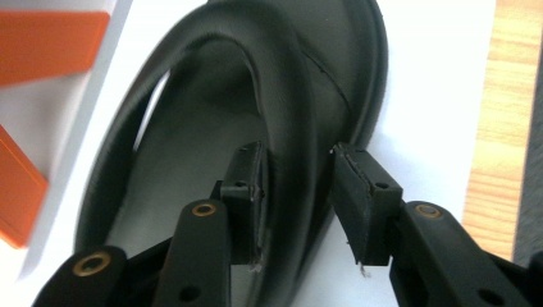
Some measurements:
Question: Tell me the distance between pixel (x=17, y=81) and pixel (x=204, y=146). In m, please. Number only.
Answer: 0.092

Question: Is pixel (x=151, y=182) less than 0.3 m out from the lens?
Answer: Yes

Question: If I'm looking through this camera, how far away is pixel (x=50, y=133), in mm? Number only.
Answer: 165

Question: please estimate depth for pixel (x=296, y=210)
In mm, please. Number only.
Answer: 90

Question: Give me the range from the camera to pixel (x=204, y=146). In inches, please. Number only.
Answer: 5.5

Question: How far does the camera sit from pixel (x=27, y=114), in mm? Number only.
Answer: 170

